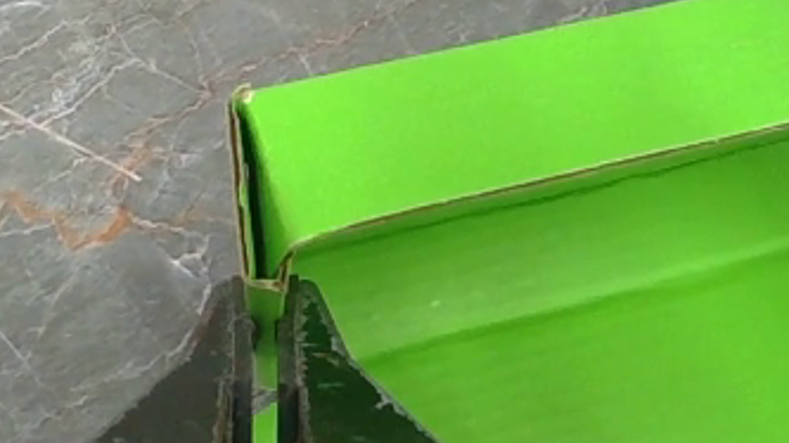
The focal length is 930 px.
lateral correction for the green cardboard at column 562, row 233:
Right.
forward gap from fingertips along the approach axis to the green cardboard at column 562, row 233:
3 cm.
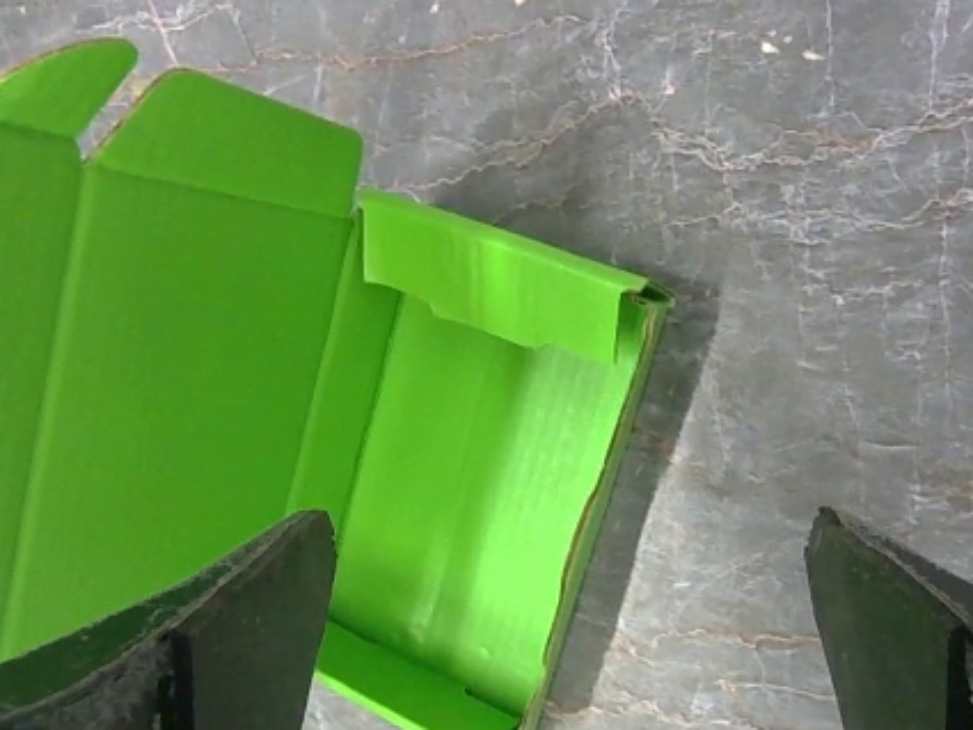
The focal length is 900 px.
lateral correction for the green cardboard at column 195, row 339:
Left.
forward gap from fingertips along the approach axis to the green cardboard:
5 cm.
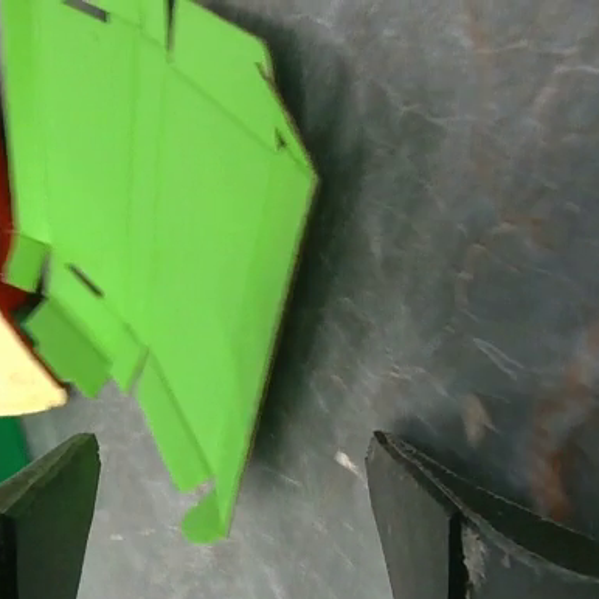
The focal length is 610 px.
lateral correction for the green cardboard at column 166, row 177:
Left.
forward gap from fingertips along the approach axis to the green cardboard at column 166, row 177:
12 cm.
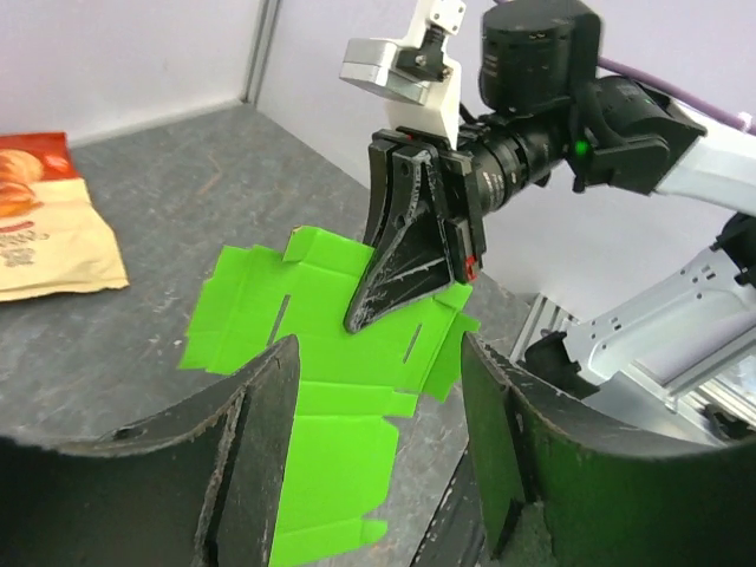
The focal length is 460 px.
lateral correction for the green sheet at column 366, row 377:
Left.
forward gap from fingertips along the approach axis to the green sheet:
8 cm.
